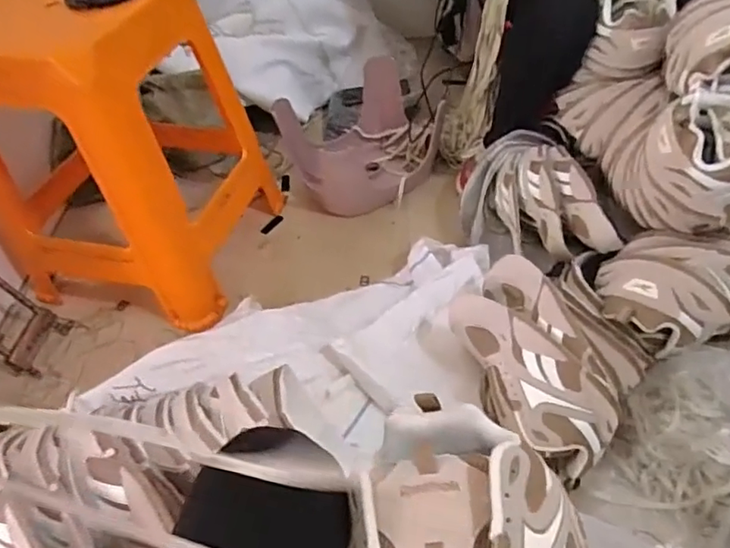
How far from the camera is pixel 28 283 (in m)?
1.067

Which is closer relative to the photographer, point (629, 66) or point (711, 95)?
point (711, 95)

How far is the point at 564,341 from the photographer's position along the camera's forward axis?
679 millimetres

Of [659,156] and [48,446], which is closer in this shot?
[48,446]

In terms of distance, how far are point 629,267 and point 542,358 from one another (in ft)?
0.578

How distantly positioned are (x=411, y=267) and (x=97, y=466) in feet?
1.848

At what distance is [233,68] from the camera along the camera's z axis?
125.9cm

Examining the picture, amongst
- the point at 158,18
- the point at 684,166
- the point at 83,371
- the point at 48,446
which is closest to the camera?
the point at 48,446

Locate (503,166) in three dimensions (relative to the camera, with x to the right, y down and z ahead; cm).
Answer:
(24.2, -18.6, 97.4)

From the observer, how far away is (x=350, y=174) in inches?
40.56

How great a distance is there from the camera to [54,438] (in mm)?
582

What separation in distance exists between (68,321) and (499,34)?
2.962ft

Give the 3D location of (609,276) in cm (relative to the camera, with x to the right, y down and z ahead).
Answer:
(33.0, 0.4, 75.1)

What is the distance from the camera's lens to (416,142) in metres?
1.185

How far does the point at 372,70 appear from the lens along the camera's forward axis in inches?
46.86

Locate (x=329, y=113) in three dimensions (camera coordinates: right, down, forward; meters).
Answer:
(-0.084, -0.384, 1.362)

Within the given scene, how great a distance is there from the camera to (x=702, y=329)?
0.687m

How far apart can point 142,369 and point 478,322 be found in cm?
44.8

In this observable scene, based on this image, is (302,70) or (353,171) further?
(302,70)

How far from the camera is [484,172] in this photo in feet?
3.307

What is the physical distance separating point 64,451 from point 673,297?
0.699 meters

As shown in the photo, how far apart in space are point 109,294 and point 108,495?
0.671 meters

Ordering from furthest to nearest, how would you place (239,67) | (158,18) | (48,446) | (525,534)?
(239,67) → (158,18) → (48,446) → (525,534)
